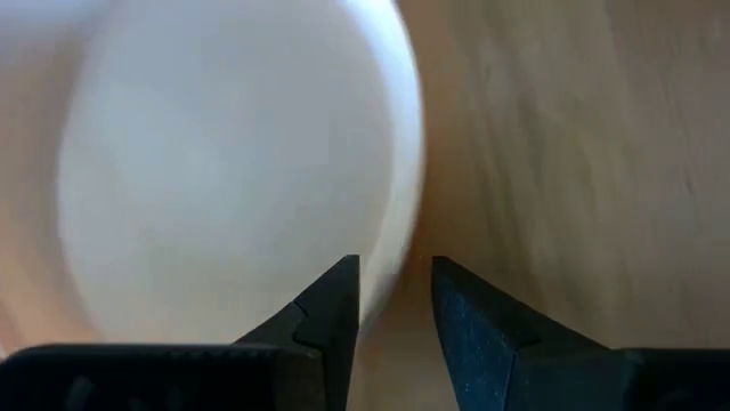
Q1. How far must the arm move sideways so the gripper is aligned with the round white plate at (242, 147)? Round it.
A1. Left 6 cm

Q2. camera image wise should i go up or down to be aiming at the round white plate
A2. Up

Q3. how far ahead of the gripper tips is the round white plate along its axis
Round it.
A3. About 4 cm

